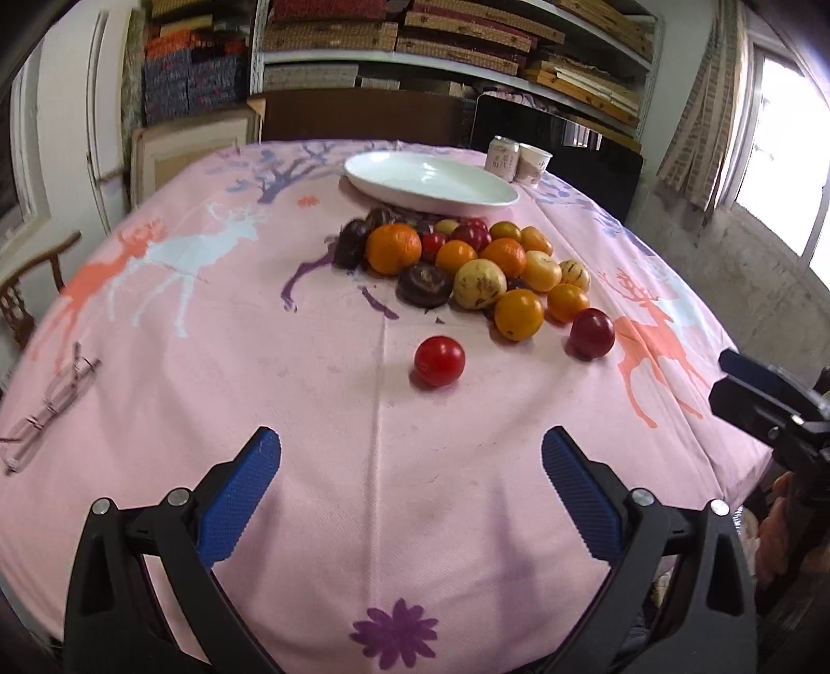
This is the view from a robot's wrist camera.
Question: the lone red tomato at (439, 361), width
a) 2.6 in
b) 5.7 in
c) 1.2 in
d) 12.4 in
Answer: c

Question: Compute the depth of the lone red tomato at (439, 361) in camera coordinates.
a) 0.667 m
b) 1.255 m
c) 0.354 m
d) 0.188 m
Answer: d

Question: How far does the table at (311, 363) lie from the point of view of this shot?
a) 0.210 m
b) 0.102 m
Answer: a

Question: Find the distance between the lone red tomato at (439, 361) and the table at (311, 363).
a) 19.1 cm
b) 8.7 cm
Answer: b

